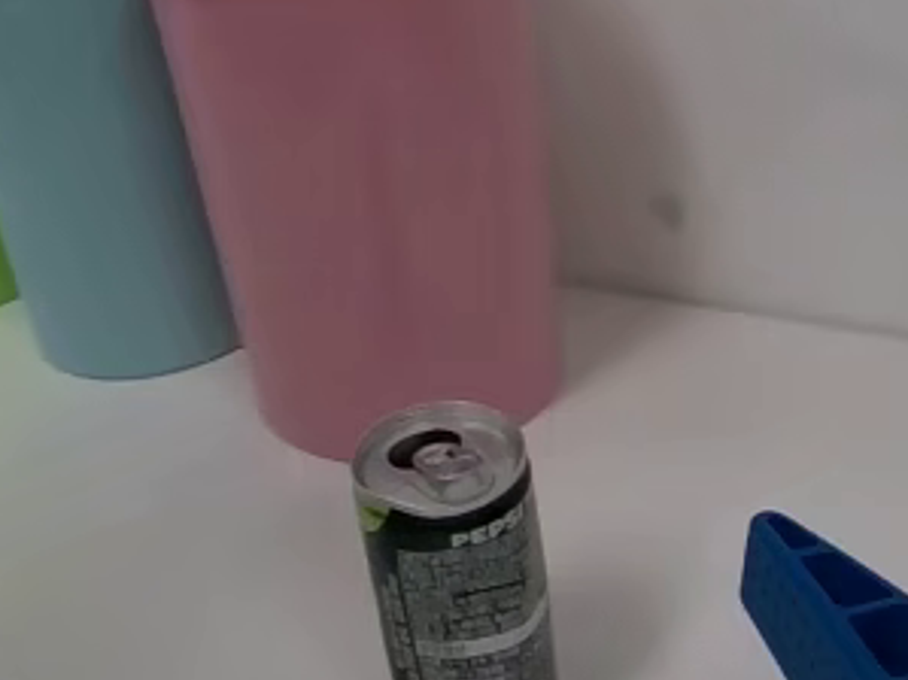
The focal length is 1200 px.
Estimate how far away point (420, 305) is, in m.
0.487
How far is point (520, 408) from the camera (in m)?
0.524
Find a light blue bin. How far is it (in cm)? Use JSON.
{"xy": [62, 83], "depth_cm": 55.5}
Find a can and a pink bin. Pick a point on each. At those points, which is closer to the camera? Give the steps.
Can: pixel (450, 523), depth ≈ 33.0 cm
Pink bin: pixel (365, 125), depth ≈ 45.2 cm
Depths: 33.0 < 45.2
Answer: can
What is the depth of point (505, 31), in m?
0.463
